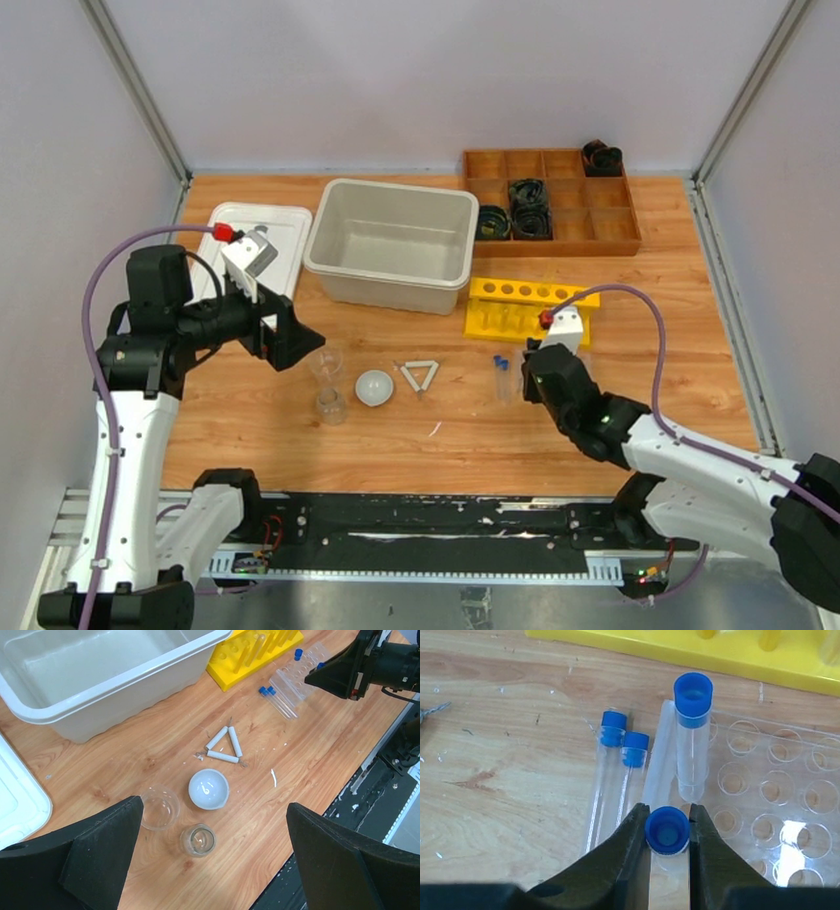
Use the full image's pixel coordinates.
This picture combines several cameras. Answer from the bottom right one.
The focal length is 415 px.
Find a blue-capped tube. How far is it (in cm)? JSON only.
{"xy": [667, 830], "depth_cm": 12.2}
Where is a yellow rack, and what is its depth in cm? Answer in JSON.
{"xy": [746, 640], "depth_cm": 20.9}
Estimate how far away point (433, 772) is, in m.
0.227
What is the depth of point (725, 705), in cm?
21.9
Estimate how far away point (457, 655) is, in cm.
23.7
